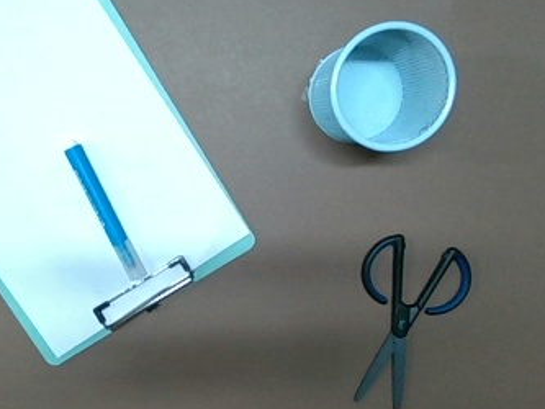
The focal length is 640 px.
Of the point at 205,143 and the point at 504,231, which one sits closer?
the point at 205,143

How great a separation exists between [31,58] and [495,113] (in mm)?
402

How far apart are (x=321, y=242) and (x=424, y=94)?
0.152 metres

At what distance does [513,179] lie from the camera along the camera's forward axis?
23.30 inches

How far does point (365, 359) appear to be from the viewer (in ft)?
1.935

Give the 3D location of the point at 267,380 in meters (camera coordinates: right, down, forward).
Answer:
(-0.005, 0.163, 0.581)

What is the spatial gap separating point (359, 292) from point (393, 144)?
16.2cm

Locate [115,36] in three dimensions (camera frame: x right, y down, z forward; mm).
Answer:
(-134, -142, 538)

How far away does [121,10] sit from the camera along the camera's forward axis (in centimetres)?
53.9

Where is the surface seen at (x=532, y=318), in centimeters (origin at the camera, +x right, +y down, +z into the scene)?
(23.5, 10.5, 60.5)

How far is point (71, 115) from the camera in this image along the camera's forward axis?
53.8cm

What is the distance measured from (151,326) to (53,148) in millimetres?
182

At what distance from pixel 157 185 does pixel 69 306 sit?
13.6 cm

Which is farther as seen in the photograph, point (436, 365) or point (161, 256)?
point (436, 365)

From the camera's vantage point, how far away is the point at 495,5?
1.892 feet

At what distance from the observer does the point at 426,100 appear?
0.513m

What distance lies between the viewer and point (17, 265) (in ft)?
1.779

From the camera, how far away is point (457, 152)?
58.4cm

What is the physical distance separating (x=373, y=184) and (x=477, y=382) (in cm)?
21.1

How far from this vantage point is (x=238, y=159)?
561 mm

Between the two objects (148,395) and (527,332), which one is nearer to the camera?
(148,395)
